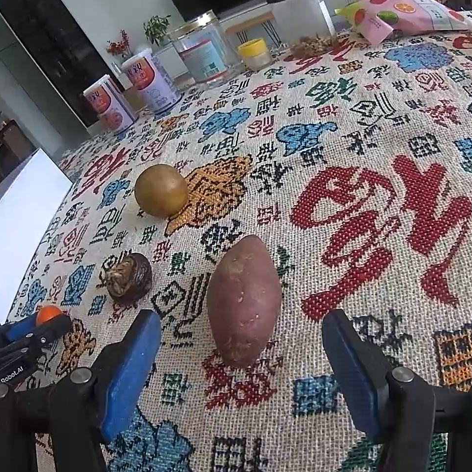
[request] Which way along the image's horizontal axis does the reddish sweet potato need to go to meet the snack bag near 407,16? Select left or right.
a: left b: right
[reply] b
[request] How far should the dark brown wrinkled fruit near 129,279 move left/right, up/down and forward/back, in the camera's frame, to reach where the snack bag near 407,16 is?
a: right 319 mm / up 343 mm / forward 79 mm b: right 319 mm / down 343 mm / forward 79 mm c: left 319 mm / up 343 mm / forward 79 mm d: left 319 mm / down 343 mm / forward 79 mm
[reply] a
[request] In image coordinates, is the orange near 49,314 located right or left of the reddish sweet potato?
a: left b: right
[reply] a
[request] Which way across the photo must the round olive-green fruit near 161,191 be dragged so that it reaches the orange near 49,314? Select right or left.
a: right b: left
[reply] b
